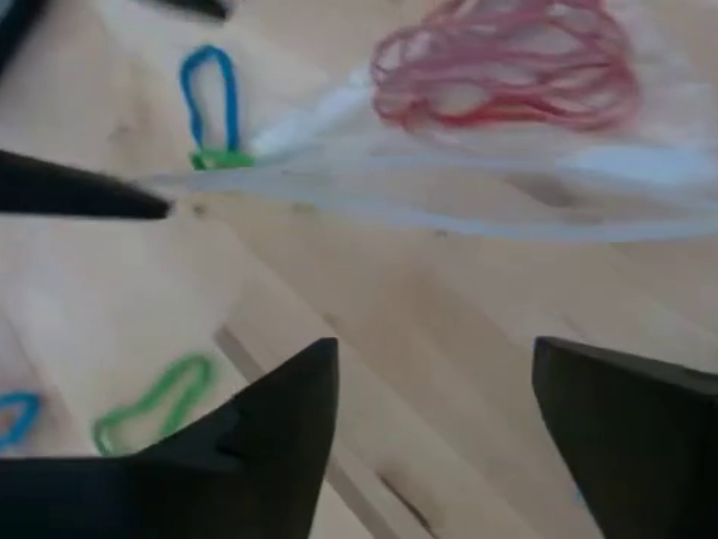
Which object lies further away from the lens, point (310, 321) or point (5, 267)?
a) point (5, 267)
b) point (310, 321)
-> a) point (5, 267)
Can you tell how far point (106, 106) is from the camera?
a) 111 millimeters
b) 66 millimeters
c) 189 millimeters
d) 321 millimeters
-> d) 321 millimeters
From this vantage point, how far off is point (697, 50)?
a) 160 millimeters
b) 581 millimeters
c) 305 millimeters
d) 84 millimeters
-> a) 160 millimeters
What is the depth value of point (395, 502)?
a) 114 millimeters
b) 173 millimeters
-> b) 173 millimeters
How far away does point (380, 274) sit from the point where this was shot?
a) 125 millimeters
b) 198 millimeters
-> b) 198 millimeters
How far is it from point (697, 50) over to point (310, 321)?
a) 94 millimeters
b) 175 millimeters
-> b) 175 millimeters
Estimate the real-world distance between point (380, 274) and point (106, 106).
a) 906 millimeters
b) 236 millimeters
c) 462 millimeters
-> b) 236 millimeters
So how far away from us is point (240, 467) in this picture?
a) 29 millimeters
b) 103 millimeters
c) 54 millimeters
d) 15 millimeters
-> c) 54 millimeters
